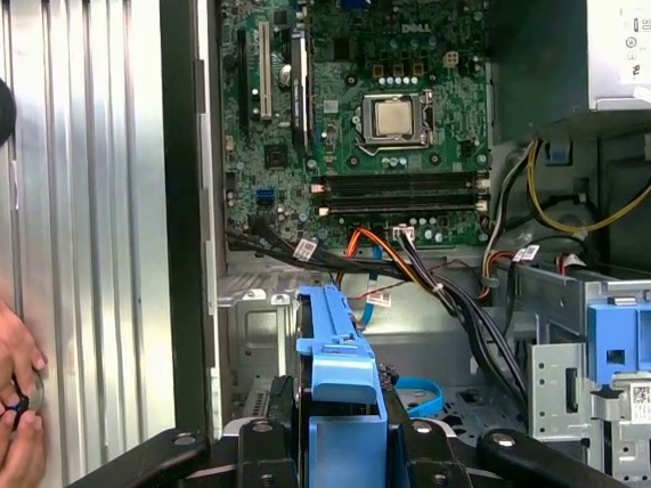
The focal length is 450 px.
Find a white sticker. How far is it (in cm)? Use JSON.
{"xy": [641, 391], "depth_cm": 27.2}
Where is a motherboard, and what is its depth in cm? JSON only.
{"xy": [355, 105], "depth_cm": 41.6}
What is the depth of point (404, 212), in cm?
41.2
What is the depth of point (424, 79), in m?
0.414
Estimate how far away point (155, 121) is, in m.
0.440
